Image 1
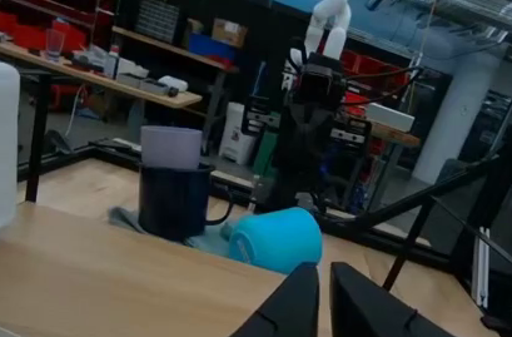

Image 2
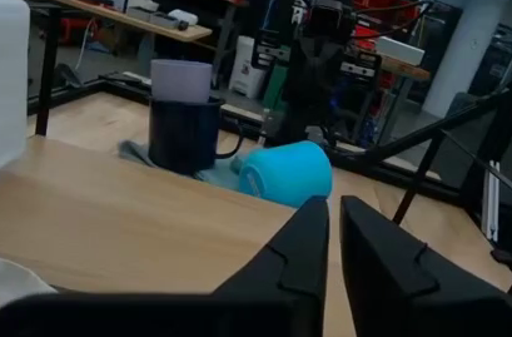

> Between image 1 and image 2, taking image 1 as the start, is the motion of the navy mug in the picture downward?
no
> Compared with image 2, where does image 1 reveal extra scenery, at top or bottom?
top
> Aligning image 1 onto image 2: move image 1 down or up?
up
